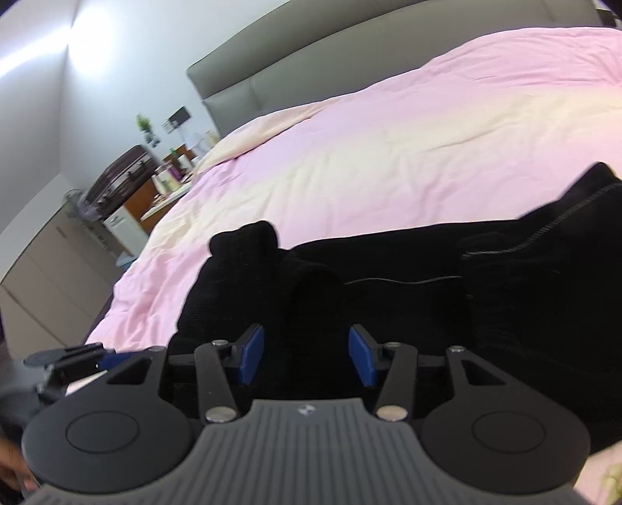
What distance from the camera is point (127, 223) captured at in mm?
1577

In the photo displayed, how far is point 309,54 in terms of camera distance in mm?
909

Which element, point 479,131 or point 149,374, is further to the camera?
point 479,131

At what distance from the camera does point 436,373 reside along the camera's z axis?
3.20 inches

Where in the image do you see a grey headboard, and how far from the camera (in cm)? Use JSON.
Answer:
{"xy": [350, 51], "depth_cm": 84.0}

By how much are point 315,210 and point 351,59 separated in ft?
2.54

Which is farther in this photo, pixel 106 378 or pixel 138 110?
pixel 138 110

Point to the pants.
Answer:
[428,295]

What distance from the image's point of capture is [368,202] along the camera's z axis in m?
0.41

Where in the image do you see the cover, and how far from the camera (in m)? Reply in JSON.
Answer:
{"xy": [389, 155], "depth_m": 0.452}

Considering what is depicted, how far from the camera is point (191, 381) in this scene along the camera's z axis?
7.9cm

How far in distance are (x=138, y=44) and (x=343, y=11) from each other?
1231 millimetres

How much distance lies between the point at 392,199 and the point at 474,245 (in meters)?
0.21

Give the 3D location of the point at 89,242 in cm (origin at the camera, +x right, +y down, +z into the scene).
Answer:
(-213.5, -16.9, 224.8)

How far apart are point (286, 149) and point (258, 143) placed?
210mm

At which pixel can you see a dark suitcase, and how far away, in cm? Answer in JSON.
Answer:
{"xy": [117, 175], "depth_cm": 146.3}

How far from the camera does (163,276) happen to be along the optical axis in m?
0.54

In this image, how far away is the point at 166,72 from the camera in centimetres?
124.7

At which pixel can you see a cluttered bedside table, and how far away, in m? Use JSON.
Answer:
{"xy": [163, 183], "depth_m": 1.445}

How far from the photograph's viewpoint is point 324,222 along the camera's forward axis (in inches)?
16.67

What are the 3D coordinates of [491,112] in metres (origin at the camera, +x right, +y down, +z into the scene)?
(0.321, -0.260, 0.387)

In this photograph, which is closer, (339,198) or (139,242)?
(339,198)
